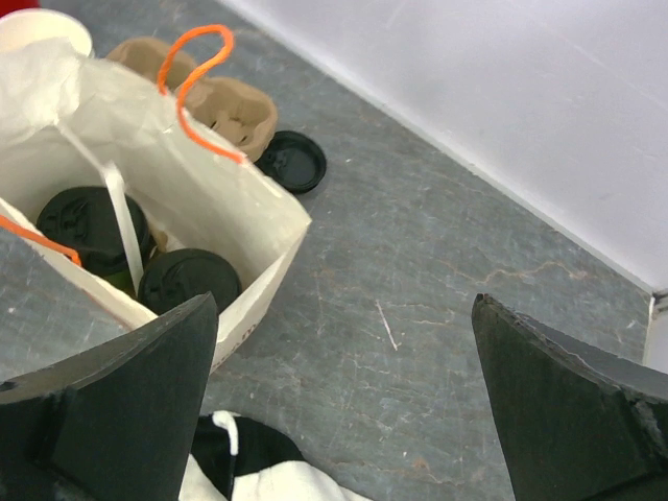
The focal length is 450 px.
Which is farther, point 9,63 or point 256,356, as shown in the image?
point 256,356

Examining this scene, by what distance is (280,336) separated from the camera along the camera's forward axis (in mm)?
542

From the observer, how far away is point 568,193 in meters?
0.696

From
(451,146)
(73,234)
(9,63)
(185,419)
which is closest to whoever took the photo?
(185,419)

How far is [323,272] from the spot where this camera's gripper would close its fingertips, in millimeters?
441

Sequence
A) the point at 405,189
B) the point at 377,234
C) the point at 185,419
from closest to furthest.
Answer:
the point at 185,419 < the point at 377,234 < the point at 405,189

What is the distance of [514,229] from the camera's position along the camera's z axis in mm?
703

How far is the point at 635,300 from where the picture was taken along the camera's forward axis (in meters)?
0.708

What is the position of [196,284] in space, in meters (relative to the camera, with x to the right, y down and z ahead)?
(-0.123, 0.031, 0.410)

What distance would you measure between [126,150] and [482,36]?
0.467 metres

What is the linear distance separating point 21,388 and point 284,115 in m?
0.645

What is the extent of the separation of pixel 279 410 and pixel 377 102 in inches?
19.62

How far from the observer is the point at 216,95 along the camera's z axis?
0.588 meters

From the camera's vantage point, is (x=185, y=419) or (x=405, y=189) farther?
(x=405, y=189)

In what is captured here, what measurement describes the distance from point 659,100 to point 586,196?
17.9 centimetres

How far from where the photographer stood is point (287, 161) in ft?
2.038

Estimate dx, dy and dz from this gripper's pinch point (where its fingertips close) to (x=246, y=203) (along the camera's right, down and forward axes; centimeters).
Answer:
(-7.2, -5.5, 21.3)

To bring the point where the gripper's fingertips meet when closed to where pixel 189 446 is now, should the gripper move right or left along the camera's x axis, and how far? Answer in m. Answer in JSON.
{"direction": "left", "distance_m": 0.043}

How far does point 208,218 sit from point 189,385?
13.69 inches

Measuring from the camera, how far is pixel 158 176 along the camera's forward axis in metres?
0.442

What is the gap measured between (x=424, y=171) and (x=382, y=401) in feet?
1.168

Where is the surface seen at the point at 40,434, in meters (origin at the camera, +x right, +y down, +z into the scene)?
(-0.042, 0.026, 0.065)

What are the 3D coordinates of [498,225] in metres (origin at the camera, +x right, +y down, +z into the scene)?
(0.258, -0.038, 0.697)

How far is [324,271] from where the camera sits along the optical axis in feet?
1.937

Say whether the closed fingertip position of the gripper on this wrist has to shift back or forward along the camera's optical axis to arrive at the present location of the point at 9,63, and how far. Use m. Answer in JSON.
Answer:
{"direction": "forward", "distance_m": 0.154}

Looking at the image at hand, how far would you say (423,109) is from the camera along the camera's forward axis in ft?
2.374

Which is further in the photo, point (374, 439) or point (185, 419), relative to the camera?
point (374, 439)
